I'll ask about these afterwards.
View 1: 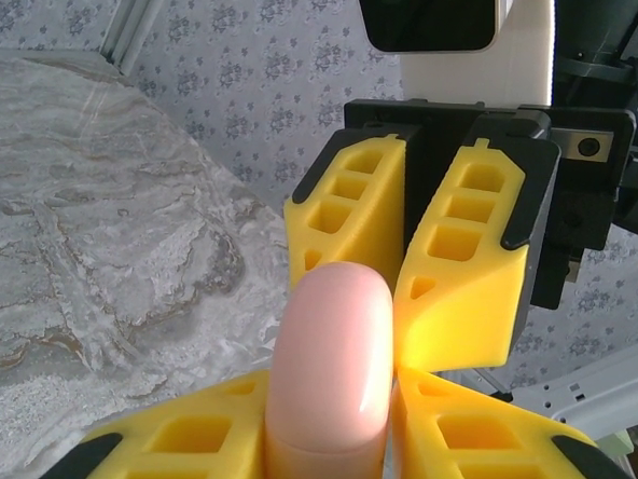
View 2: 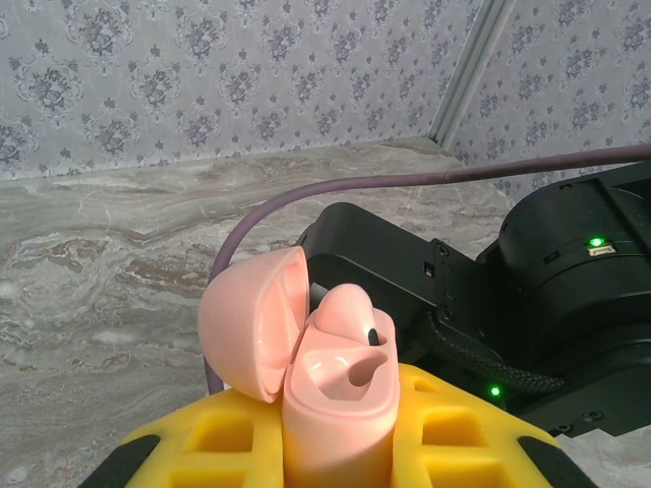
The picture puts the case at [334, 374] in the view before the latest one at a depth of 6.4 cm.
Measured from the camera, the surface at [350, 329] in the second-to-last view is 7.0 cm away.
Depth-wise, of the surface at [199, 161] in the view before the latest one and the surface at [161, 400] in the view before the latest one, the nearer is the surface at [161, 400] in the view before the latest one.
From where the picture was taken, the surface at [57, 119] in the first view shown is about 51.4 cm away.
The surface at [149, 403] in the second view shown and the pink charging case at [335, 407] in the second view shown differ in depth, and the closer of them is the pink charging case at [335, 407] in the second view shown.
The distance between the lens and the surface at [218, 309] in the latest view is 6.2 cm.
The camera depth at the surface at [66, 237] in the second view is 42.1 cm.
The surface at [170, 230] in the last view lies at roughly 46.3 cm from the camera.
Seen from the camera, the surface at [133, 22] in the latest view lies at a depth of 44.9 cm.
